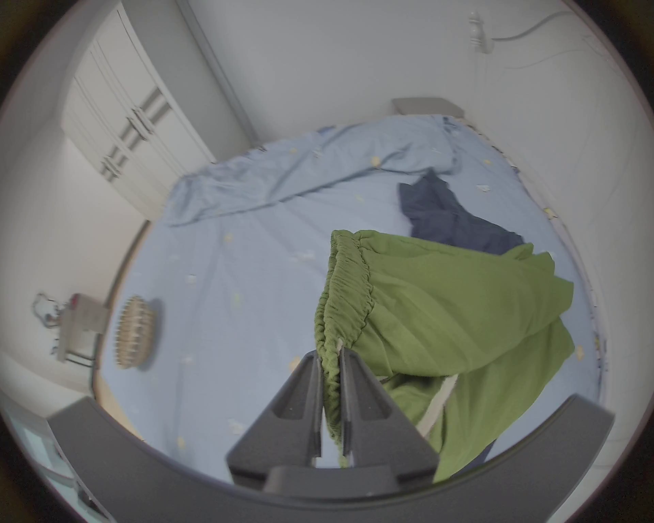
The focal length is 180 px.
Query: Which one's nearer, the surface at <181, 384> or the surface at <195, 228>?
Options: the surface at <195, 228> | the surface at <181, 384>
Result: the surface at <181, 384>
Query: For this image, determine the depth of the surface at <243, 378>.
Options: 71.9 cm | 30.7 cm | 47.0 cm | 110.1 cm
Result: 30.7 cm
Query: Depth of the surface at <203, 310> from the viewer?
Options: 29.0 cm | 42.0 cm | 20.0 cm
Result: 42.0 cm
